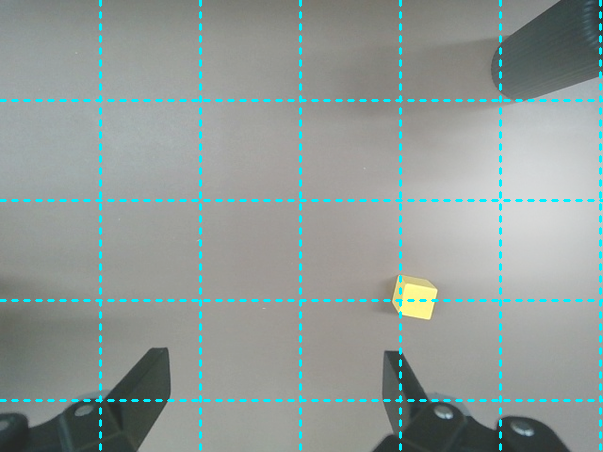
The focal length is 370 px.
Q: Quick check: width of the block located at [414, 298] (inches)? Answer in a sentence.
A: It's about 2.4 inches across.
